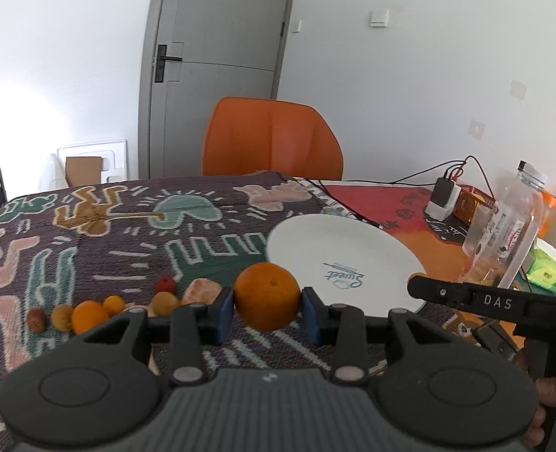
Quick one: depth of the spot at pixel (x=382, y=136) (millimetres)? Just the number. 1039
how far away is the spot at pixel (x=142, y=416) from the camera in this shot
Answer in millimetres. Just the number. 41
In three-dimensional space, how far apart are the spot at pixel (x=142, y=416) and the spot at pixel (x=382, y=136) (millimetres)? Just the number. 1172
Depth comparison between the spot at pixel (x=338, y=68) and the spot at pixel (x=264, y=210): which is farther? spot at pixel (x=338, y=68)
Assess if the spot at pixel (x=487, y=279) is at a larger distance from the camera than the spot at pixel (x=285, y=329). yep
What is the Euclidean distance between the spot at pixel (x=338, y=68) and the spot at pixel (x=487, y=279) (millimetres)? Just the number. 1195
